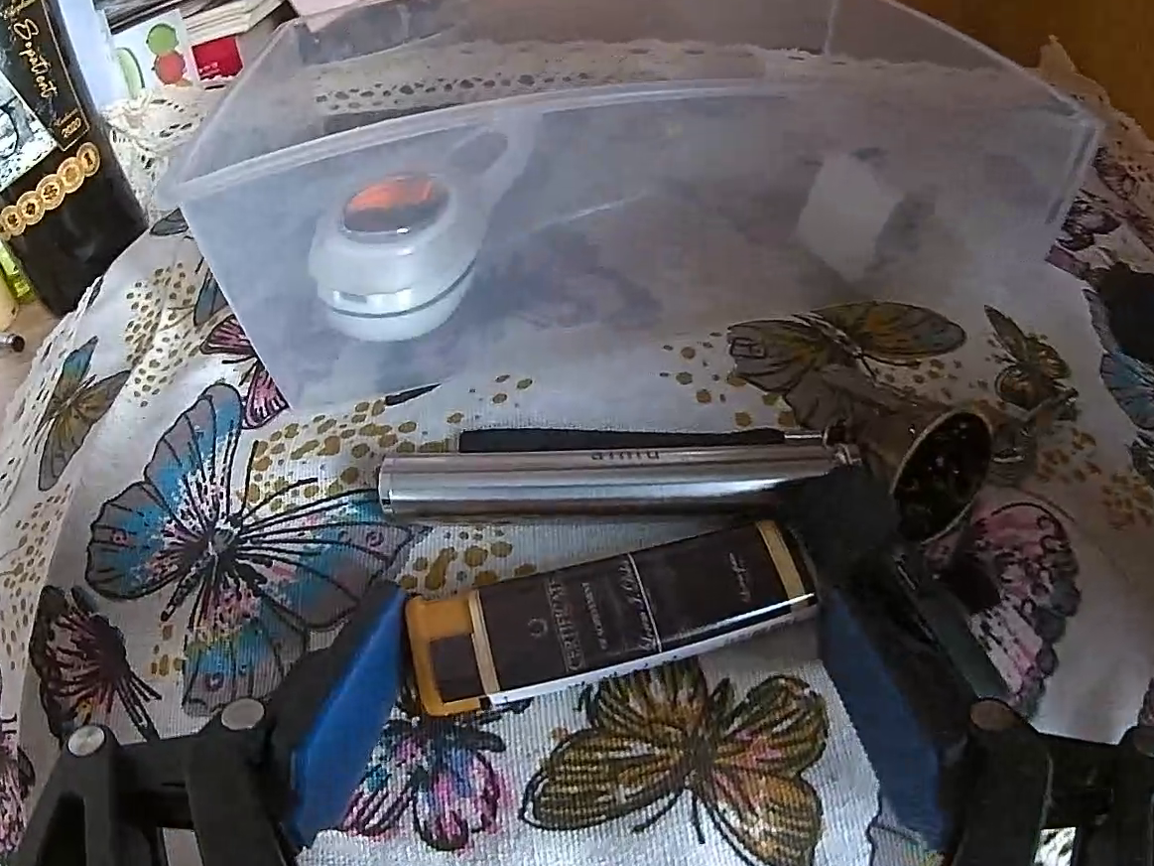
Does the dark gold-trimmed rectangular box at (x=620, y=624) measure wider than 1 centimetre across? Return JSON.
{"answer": true}

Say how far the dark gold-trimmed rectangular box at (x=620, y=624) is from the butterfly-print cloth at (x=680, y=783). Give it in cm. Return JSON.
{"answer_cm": 3.1}

